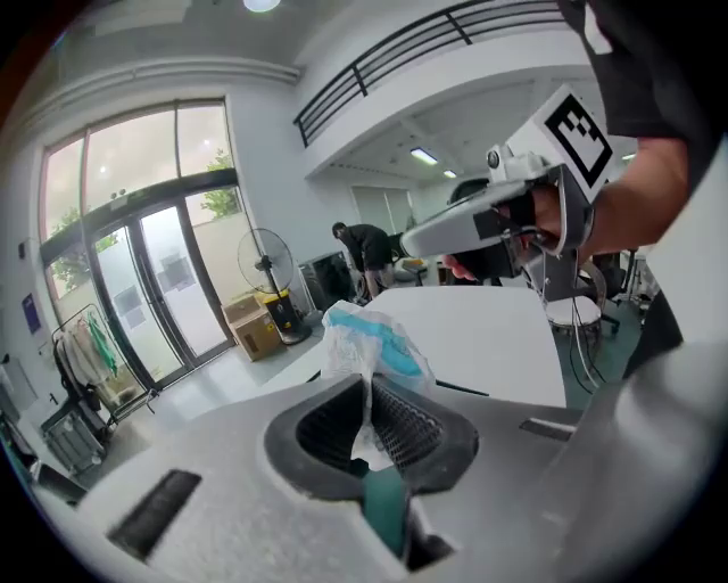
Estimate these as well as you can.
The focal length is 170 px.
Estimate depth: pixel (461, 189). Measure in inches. 27.1
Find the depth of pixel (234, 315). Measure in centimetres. 201.1
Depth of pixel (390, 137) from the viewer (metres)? 2.571
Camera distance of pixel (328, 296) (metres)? 2.571
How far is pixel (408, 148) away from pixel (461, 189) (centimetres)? 368.8
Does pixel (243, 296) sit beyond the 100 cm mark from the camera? yes
